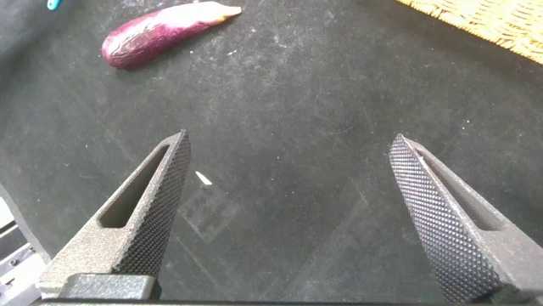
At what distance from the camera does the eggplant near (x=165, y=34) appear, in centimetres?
I'd say 31.8 cm.
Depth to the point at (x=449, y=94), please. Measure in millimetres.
Its depth is about 249 mm.
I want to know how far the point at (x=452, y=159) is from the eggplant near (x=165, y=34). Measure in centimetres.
Roughly 32.3 cm in a straight line.
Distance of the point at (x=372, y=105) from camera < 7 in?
No.
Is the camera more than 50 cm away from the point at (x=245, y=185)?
No.
